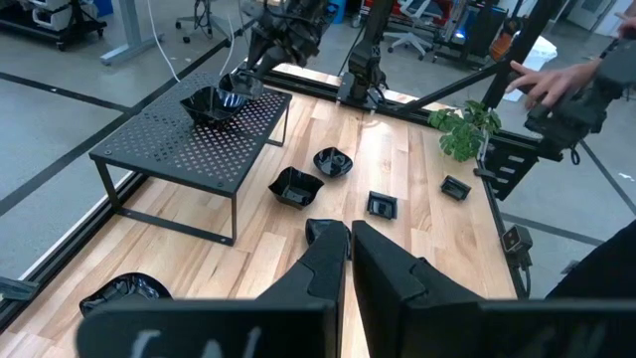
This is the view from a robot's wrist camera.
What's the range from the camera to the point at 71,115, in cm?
196 cm
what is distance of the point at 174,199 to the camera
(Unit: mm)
583 mm
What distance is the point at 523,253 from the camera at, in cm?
61 cm
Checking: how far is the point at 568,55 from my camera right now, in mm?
4178 mm
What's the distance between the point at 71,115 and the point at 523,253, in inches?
95 in
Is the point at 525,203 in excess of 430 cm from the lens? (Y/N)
N
